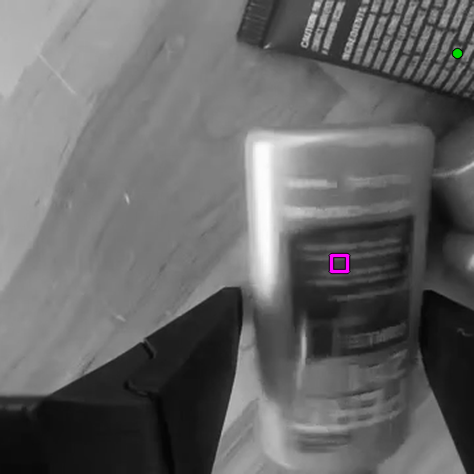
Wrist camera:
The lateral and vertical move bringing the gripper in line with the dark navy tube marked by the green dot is 2.0 cm to the right and 6.1 cm up.
